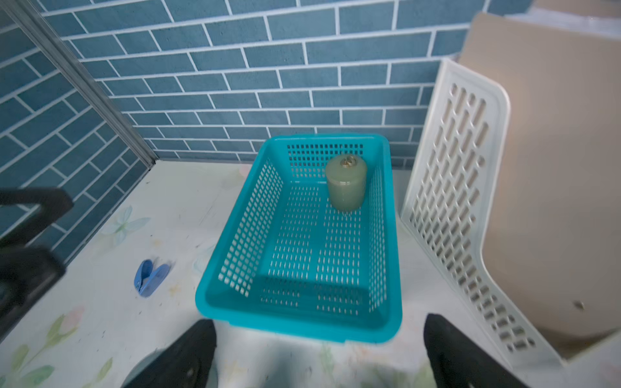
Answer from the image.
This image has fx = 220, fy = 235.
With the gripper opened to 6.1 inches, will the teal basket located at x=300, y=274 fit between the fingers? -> No
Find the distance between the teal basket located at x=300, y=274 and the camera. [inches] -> 16.0 inches
